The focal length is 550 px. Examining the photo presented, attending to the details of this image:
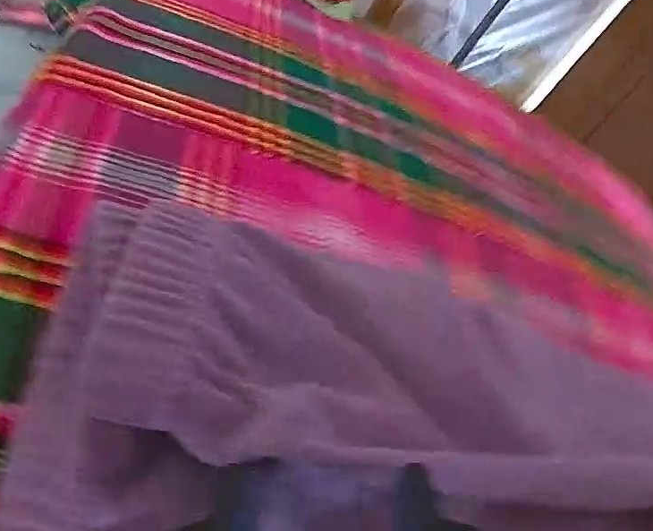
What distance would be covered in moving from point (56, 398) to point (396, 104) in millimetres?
363

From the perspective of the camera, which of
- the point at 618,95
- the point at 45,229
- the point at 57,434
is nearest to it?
the point at 57,434

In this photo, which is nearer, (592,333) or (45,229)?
(45,229)

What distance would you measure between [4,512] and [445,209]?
0.306 meters

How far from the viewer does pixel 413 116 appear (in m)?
0.434

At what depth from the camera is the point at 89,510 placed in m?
0.123

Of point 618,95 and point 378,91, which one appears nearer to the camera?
point 378,91

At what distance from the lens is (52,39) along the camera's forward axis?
48.6 centimetres

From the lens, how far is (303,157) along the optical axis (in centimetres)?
31.0

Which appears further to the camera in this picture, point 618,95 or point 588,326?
point 618,95

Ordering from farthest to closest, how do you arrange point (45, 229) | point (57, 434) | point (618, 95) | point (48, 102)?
point (618, 95) > point (48, 102) > point (45, 229) > point (57, 434)

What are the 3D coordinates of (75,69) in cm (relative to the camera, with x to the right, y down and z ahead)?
(-13.4, -11.0, 26.3)

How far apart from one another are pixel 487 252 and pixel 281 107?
0.528ft

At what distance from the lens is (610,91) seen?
1.555 meters

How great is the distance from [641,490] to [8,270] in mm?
272

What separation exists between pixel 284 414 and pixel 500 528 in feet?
0.357

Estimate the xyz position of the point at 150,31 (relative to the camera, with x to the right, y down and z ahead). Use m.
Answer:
(-0.115, -0.158, 0.329)

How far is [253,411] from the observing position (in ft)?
0.503

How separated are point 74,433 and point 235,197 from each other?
0.487 ft

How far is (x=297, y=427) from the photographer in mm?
156

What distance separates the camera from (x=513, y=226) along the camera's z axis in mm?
395

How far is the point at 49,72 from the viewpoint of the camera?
25.2 centimetres

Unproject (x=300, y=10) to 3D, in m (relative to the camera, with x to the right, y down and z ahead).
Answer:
(-0.025, -0.245, 0.486)
